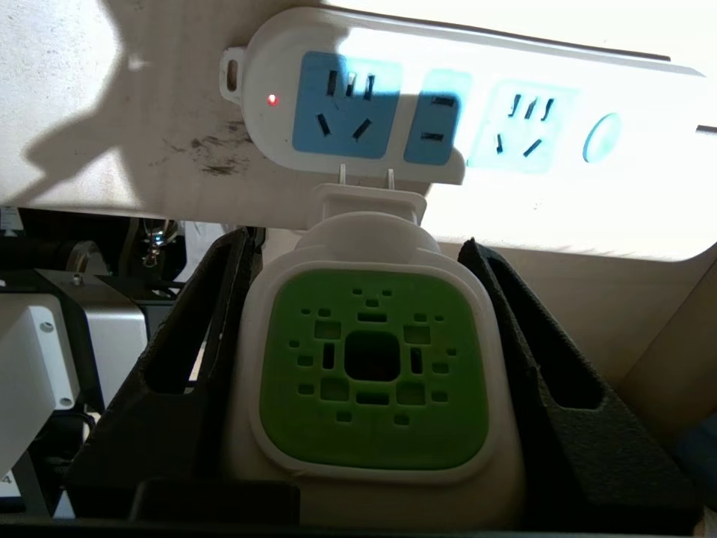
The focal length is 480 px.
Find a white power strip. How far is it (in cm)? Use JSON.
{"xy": [454, 113], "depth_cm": 17.0}
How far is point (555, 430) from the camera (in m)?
0.073
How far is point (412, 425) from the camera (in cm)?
7.6
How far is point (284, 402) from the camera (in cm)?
7.8
